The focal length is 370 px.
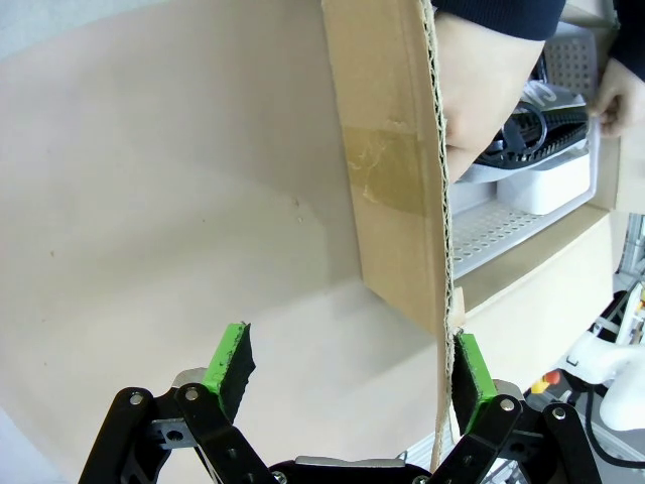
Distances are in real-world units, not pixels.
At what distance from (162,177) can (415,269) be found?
0.19 m

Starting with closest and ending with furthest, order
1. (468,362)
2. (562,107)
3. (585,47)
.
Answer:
1. (468,362)
2. (562,107)
3. (585,47)

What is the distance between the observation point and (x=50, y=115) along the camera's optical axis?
185mm

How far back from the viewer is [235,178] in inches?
10.28

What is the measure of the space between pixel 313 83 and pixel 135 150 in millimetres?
142

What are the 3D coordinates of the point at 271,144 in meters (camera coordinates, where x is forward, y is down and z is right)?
(0.265, -0.077, -0.039)

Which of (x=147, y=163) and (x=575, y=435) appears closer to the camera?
(x=575, y=435)

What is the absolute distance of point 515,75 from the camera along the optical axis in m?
0.19

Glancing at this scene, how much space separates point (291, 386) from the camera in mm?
347

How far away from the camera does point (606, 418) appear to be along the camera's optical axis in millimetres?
554

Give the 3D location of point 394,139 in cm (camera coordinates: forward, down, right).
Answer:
(21.7, -6.7, 4.4)

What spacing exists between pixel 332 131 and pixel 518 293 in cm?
21.7

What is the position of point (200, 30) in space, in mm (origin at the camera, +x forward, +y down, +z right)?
(214, -151, -86)

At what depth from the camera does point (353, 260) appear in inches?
13.11

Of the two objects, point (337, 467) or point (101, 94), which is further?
point (101, 94)

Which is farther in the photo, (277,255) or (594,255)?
(594,255)

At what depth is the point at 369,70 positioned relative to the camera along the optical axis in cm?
21.5

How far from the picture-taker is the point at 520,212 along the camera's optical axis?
35.4 cm

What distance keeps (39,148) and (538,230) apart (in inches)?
18.01

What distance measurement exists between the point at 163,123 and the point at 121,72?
0.160ft

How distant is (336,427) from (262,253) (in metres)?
0.24

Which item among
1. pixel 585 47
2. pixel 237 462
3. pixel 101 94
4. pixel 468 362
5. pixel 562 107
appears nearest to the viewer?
pixel 237 462

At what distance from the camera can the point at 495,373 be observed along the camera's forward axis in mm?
300
